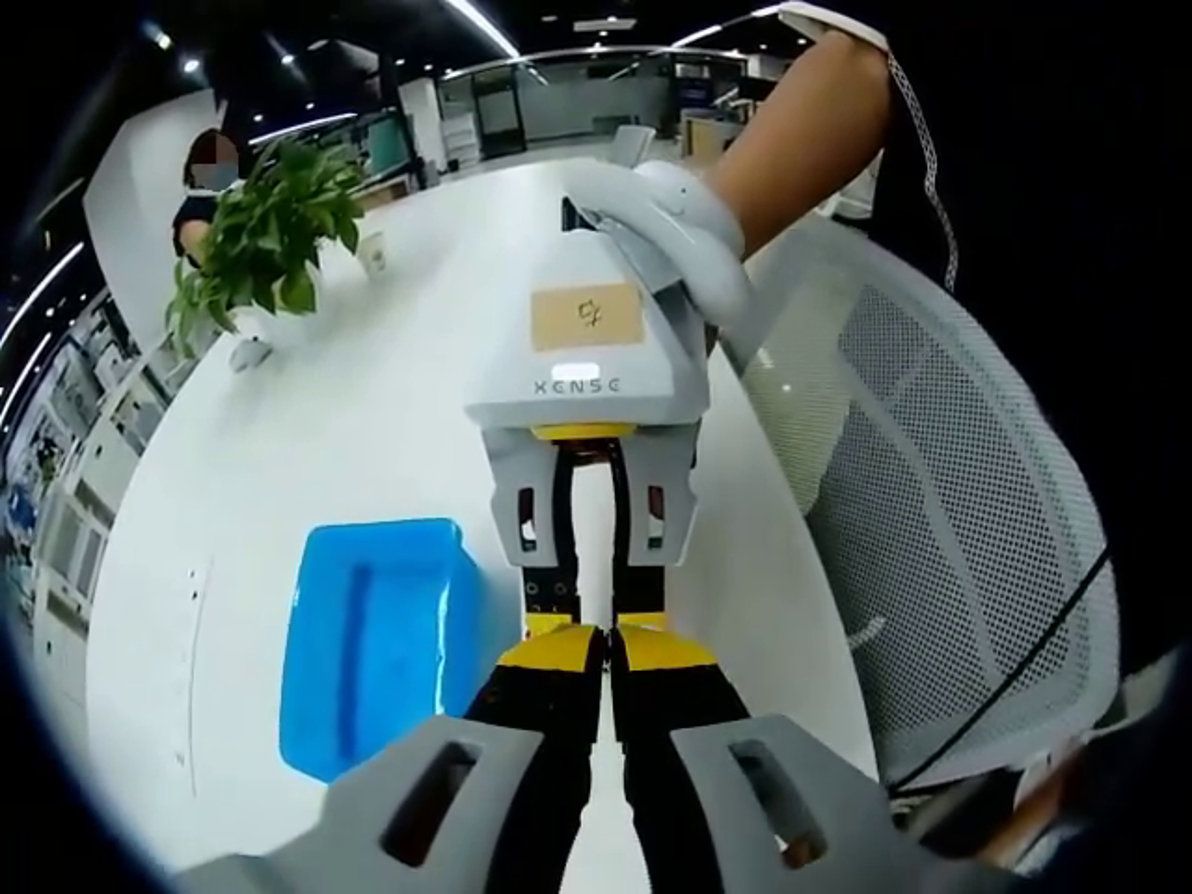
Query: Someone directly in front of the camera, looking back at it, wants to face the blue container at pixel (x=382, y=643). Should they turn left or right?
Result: Right
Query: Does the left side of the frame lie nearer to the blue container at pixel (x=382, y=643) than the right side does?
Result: Yes
